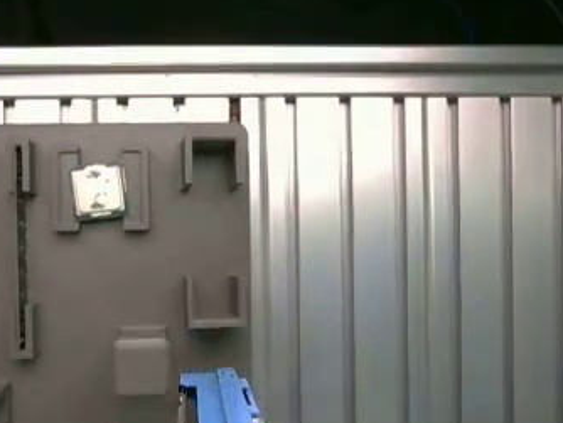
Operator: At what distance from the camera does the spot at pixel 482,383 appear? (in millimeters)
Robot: 507 millimeters
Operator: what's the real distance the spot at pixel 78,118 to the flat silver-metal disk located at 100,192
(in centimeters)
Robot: 6.0 centimeters
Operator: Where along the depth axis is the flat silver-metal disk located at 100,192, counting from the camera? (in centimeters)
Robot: 44.1 centimeters
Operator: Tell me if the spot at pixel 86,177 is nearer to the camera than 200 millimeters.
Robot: nope
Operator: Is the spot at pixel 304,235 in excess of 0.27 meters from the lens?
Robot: yep
